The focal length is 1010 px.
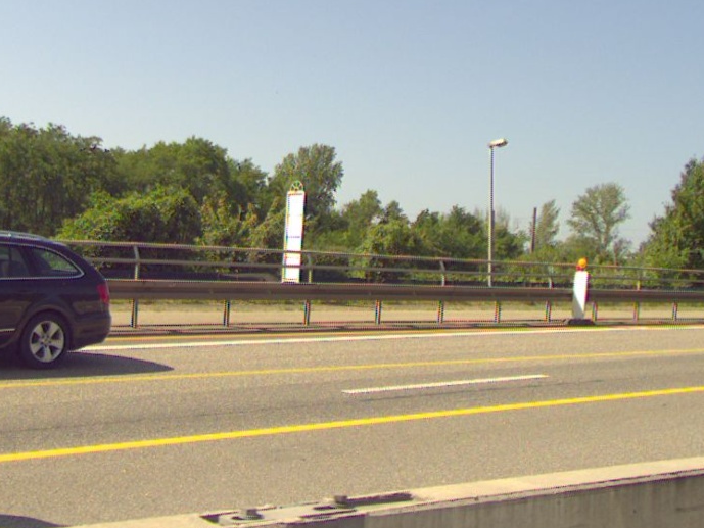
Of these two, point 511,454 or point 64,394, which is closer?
point 511,454

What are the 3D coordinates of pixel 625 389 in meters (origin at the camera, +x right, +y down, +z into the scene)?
(3.12, 1.43, 12.73)

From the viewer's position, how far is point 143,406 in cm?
881

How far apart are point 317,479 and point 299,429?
1.60 m

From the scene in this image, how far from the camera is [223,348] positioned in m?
13.6

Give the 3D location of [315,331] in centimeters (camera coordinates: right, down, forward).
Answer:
(-66, 110, 1718)

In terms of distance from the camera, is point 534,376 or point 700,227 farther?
point 700,227

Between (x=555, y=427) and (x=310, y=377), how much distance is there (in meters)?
3.11

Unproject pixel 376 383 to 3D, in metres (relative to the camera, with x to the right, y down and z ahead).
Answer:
(0.24, 1.28, 11.47)

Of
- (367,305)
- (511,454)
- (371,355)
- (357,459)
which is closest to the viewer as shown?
(357,459)

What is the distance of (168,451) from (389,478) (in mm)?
1582

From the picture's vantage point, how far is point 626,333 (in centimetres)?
2131

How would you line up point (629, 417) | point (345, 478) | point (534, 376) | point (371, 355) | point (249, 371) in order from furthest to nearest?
point (371, 355), point (534, 376), point (249, 371), point (629, 417), point (345, 478)

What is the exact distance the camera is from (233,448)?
296 inches

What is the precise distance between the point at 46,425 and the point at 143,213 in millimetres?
14672

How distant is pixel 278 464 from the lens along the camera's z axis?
709 centimetres

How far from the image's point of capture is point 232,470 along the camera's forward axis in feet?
22.0

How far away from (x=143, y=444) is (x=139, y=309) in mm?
4542

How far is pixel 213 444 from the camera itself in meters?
7.50

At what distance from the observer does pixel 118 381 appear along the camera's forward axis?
33.0ft

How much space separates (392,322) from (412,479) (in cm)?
1291

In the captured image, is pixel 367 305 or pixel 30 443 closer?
pixel 30 443

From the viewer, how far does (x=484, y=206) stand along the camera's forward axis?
30.7m
